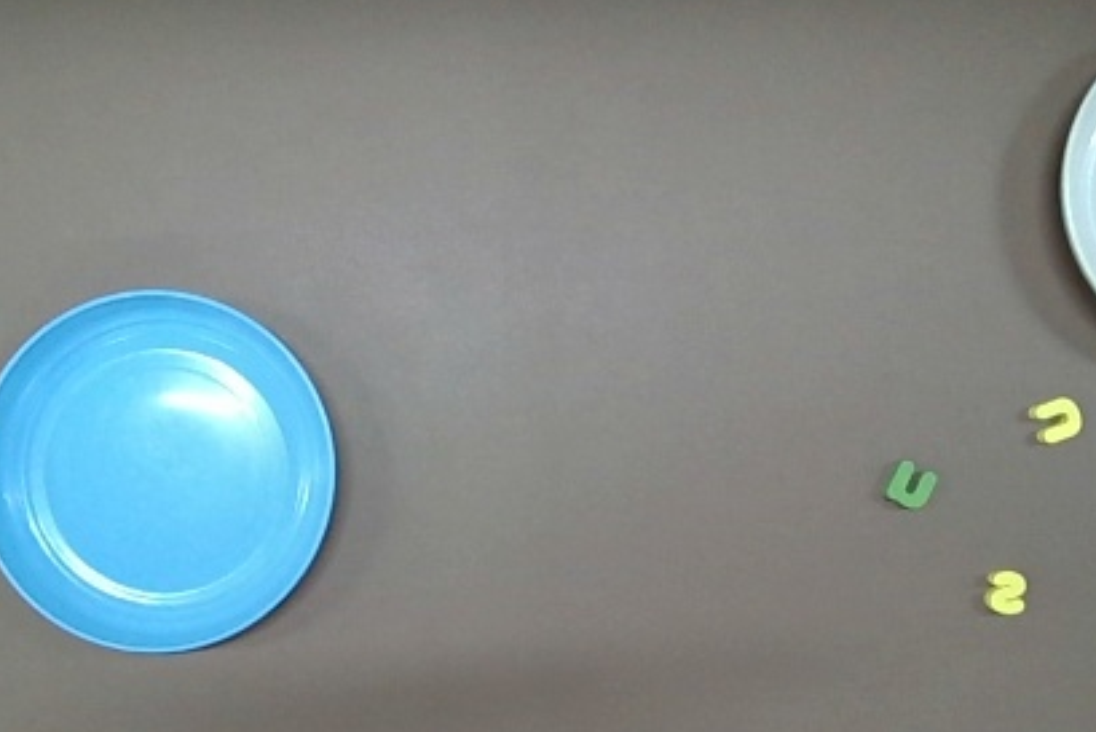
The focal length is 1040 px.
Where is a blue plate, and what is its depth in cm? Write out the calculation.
Location: (154, 457)
Edge pixels: (154, 290), (154, 652)
Size in pixels = 652 - 290 = 362 px
True size ≈ 19.9 cm
Depth = focal length × true size / size in pixels = 1040 × 19.9 / 362 = 57.2 cm
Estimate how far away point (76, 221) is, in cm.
58.7
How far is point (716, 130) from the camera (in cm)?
59.1
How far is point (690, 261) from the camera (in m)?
0.591
